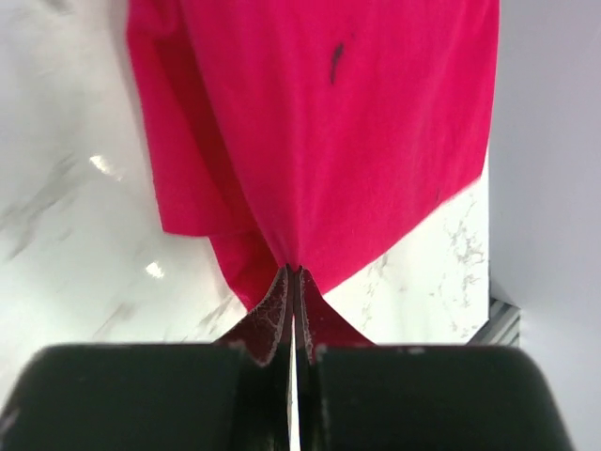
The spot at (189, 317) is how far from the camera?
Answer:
I'd estimate 7.1 inches.
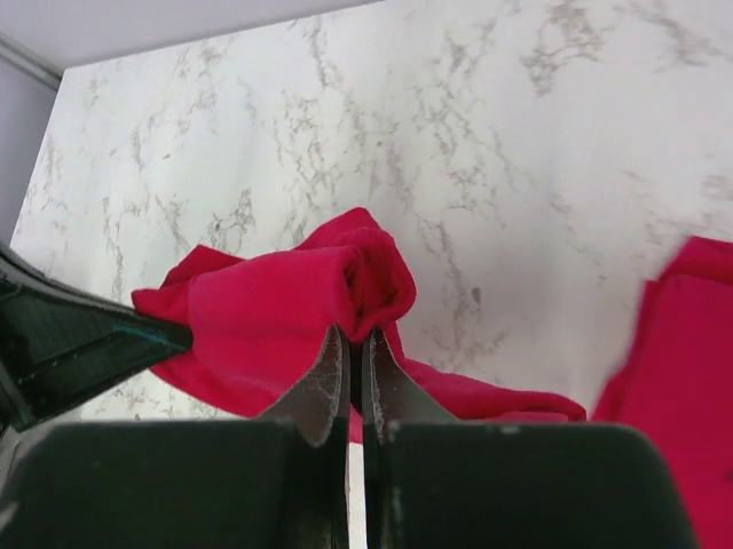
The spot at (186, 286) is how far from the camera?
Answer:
I'd estimate 9.8 inches.
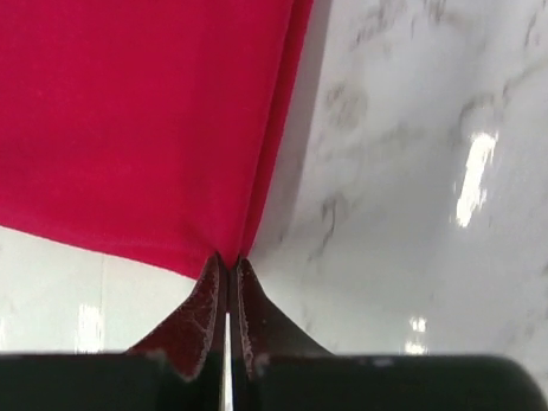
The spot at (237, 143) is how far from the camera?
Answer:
I'd estimate 5.5 inches.
